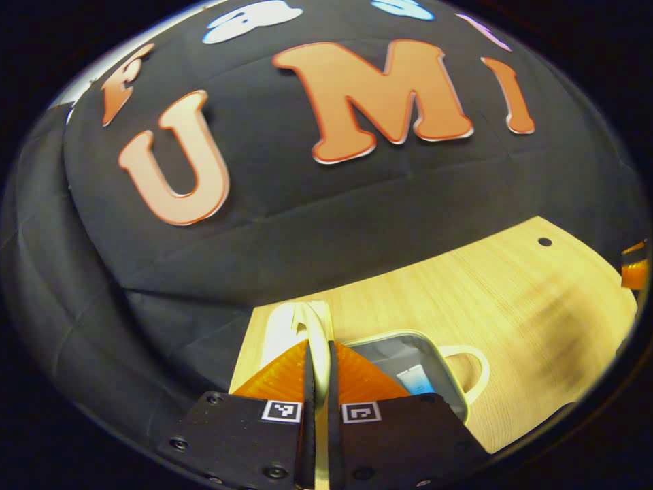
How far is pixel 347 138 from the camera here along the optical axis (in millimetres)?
377

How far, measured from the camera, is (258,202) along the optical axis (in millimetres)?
455

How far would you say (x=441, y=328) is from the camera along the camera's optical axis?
0.43m

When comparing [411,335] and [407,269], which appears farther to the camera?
[407,269]

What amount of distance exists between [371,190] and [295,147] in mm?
192

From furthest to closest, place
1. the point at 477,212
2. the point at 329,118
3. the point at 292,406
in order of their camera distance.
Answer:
the point at 477,212 > the point at 329,118 > the point at 292,406

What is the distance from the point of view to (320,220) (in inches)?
19.57

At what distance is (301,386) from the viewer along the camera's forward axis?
0.09 metres

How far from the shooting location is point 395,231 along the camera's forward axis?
0.53 metres

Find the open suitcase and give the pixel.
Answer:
(424, 367)

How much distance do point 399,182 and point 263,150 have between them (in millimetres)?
301

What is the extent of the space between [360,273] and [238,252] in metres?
0.34

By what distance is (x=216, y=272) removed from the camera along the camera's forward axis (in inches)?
22.25

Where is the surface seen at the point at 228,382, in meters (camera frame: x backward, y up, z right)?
(-0.700, -0.677, -0.427)

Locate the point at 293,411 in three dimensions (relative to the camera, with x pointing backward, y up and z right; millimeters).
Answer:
(-59, -71, -12)

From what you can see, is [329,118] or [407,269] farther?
[407,269]

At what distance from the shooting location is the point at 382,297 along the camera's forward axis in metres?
0.59

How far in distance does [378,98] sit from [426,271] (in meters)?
0.56
